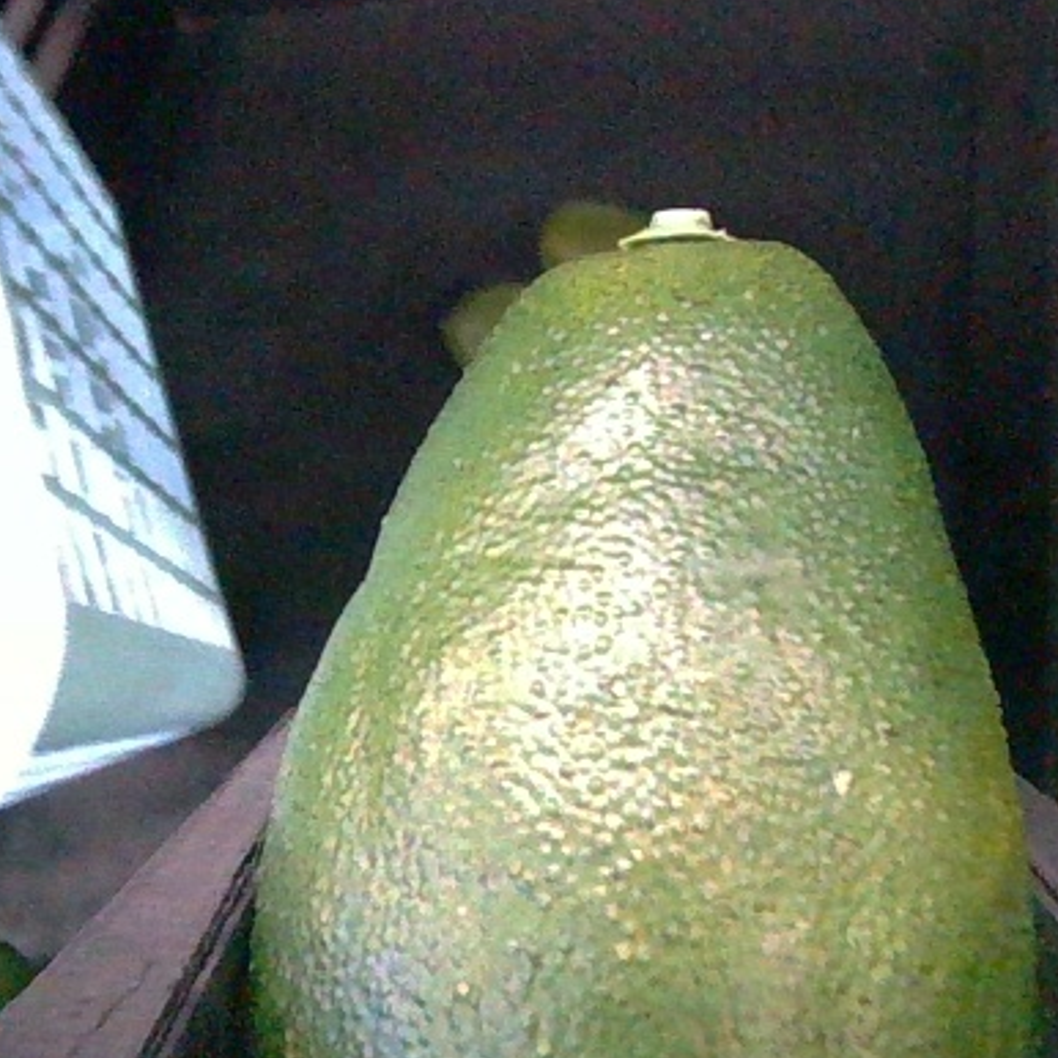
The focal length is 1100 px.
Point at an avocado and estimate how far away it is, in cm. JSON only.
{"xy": [645, 840], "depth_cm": 6.1}
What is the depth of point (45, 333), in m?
0.242
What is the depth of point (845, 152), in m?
0.559
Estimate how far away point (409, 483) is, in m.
0.083
